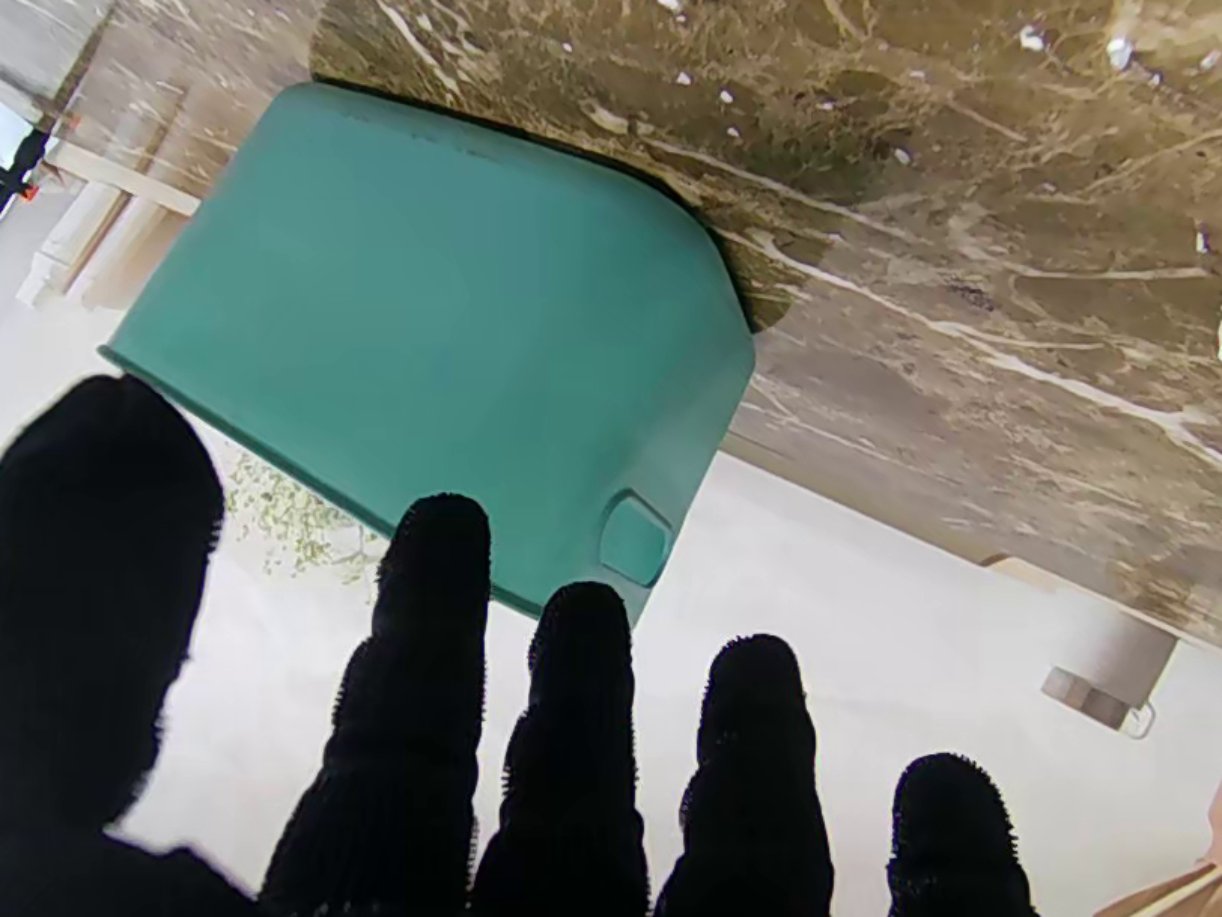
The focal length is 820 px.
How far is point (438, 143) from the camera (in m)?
0.303
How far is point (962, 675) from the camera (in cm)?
54.6
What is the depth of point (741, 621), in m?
0.607
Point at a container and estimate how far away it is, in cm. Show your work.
Location: (440, 321)
Opposite edges: (352, 516), (555, 150)
Span in the image = √((555 − 352)² + (516 − 150)²) = 419 px
Physical span ≈ 14.4 cm
Distance = focal length × physical span / span in the image = 820 × 14.4 / 419 = 28.2 cm
